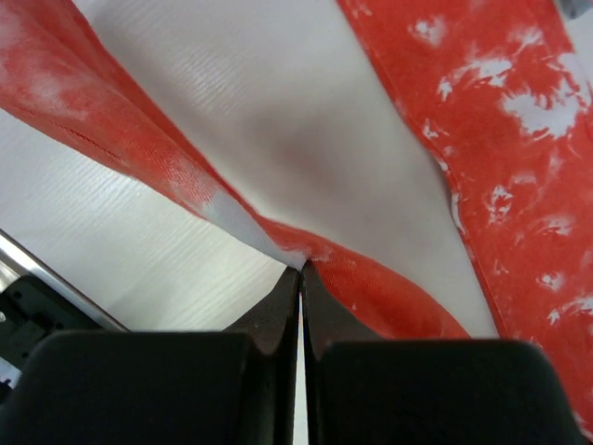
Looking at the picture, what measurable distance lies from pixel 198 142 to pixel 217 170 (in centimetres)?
2.6

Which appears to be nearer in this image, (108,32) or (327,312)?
(327,312)

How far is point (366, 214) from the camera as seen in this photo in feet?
1.072

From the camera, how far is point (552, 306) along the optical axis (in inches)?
15.15

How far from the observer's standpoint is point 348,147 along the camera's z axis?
1.008ft

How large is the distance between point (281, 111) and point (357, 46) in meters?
0.079

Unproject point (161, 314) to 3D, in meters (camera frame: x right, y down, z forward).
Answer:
(-0.121, 0.083, 0.328)

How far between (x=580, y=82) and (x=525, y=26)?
77mm

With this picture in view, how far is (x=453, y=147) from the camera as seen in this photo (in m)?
0.313

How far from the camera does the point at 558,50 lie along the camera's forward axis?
0.307m

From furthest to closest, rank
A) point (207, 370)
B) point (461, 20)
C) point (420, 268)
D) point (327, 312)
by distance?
1. point (420, 268)
2. point (461, 20)
3. point (327, 312)
4. point (207, 370)

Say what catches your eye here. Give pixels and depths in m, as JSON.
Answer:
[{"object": "trousers", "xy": [502, 138], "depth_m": 0.320}]

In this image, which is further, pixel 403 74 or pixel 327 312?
pixel 403 74

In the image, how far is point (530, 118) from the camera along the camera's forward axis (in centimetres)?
32.0

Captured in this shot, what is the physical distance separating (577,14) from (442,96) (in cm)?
13.1

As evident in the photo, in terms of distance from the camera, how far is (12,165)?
27.5cm

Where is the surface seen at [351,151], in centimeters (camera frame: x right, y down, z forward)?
(4.6, -6.0, 30.9)

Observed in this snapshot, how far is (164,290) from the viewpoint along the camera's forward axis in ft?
1.055
